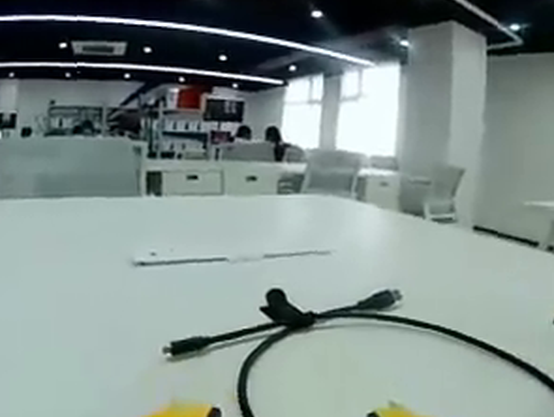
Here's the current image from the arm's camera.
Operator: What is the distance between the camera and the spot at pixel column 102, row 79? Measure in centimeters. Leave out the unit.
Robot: 600.7
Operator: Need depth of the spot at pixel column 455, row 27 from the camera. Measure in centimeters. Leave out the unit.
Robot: 392.3
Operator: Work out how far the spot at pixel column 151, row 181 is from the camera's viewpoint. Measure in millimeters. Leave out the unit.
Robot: 2490
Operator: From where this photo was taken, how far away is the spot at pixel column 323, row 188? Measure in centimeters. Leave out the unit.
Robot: 290.2
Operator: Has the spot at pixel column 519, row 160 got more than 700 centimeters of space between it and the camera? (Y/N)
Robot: N
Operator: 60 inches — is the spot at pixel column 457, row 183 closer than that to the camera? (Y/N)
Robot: N
